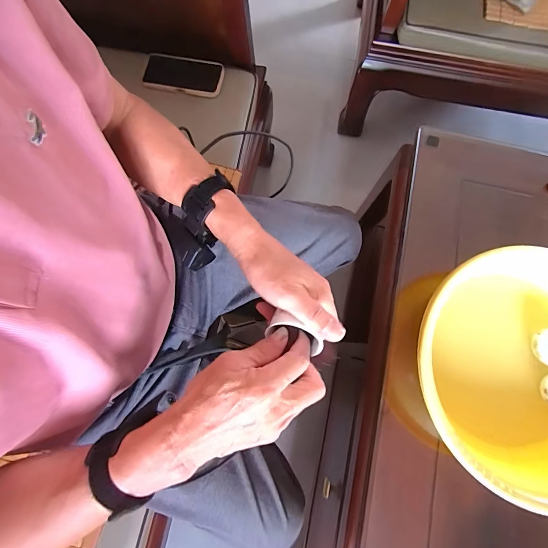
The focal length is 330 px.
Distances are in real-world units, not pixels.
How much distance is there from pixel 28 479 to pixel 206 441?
16.2cm

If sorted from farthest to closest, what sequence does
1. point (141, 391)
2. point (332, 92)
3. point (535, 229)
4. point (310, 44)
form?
point (332, 92), point (310, 44), point (535, 229), point (141, 391)

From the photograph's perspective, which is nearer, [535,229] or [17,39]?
[17,39]

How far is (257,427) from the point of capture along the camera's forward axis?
28.9 cm

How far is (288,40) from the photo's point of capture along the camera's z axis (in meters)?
1.32

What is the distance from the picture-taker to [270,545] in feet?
1.69

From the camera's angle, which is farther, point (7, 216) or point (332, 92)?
point (332, 92)

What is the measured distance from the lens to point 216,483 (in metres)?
0.50

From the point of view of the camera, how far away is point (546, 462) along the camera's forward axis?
1.379 feet

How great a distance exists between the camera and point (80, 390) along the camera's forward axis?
0.33 metres

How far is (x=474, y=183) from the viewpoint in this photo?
54.0cm

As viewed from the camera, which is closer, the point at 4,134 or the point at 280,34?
the point at 4,134

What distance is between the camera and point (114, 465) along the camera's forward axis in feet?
0.96

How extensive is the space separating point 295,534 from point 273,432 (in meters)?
0.34

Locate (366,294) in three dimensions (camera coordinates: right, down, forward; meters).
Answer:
(0.223, 0.046, 0.800)

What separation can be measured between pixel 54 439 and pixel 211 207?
284mm

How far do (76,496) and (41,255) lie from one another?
0.682 feet

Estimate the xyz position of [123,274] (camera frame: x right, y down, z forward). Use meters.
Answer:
(-0.142, -0.001, 0.320)

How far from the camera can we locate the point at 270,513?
0.51 meters

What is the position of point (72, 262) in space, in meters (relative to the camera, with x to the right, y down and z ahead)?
(-0.157, -0.010, 0.263)

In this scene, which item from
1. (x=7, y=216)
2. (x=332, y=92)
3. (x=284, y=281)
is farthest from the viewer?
(x=332, y=92)

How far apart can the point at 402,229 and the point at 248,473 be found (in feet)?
1.54

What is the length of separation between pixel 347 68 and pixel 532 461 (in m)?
1.40
